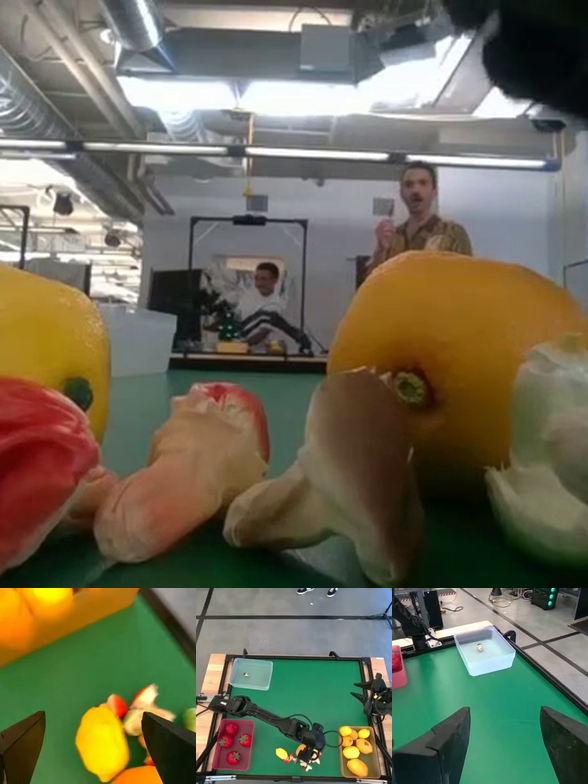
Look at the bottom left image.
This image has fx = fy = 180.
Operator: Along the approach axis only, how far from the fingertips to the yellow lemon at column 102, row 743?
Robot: About 3.3 centimetres.
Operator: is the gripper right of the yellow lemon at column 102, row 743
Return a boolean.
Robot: False
